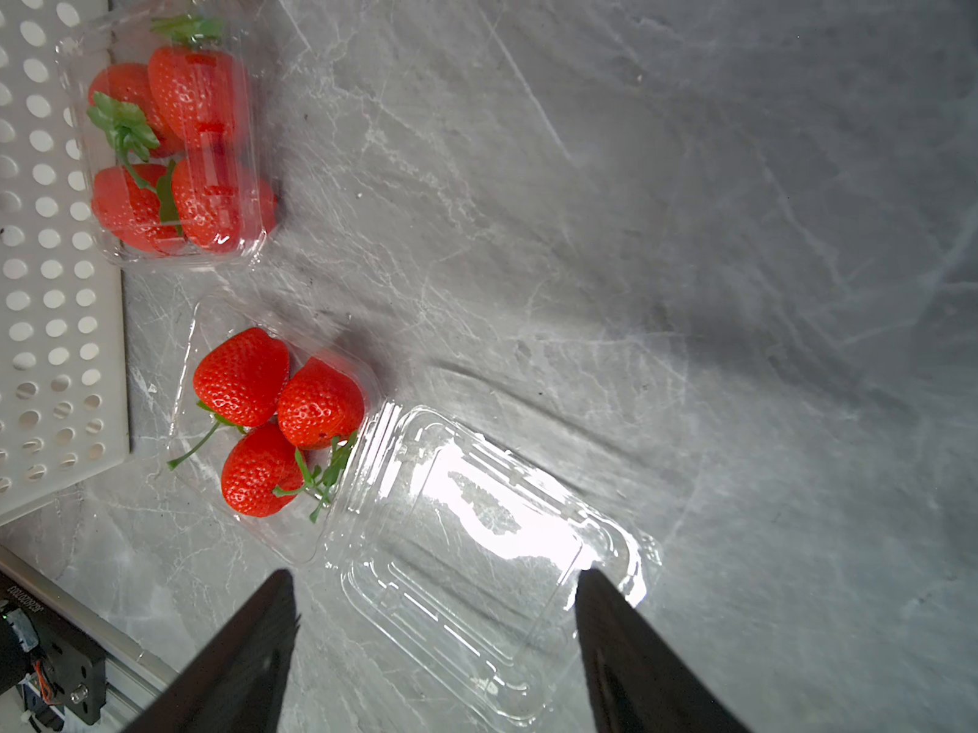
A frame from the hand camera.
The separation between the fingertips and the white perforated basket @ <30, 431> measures 10.2 inches.
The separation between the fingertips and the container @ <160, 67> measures 8.1 inches.
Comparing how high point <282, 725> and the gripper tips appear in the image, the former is lower.
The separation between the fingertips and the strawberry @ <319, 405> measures 3.8 inches.
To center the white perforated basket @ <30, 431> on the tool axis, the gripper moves 8.8 inches to the left and 1.8 inches down.
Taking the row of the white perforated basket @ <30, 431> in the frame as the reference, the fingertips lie below it.
